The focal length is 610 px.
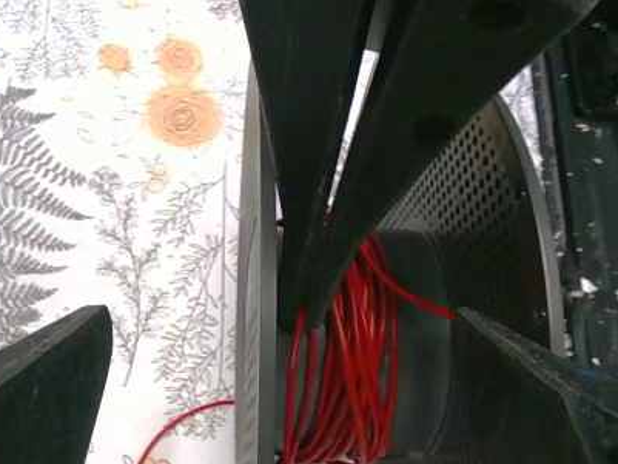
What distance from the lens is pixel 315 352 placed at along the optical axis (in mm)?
182

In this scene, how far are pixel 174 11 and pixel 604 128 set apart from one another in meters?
0.31

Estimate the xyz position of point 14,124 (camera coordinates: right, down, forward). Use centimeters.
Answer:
(-16.5, -6.0, 33.3)

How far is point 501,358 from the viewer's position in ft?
0.38

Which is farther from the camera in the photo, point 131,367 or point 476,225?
point 131,367

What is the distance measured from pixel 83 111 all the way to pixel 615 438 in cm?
33.2

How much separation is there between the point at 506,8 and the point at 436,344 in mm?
131

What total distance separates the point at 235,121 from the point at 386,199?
250mm

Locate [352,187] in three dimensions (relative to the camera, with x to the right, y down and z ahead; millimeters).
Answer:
(9, -9, 130)

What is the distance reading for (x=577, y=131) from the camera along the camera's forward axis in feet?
1.41

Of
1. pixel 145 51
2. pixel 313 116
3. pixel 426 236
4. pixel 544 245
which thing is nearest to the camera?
pixel 313 116

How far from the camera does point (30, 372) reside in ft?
0.33

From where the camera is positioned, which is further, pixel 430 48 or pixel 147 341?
pixel 147 341

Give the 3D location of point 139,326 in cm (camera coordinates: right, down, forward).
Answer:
(-8.8, 4.9, 30.9)

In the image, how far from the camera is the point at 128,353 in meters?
0.30

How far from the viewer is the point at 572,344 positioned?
370 mm

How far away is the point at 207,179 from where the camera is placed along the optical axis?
1.141 ft

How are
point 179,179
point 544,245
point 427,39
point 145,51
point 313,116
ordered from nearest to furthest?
point 427,39 → point 313,116 → point 544,245 → point 179,179 → point 145,51

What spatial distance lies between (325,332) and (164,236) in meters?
0.17

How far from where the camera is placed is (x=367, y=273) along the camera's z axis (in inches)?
7.54

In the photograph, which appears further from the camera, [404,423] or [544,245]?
[404,423]

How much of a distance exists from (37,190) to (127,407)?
127mm

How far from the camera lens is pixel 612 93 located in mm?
439
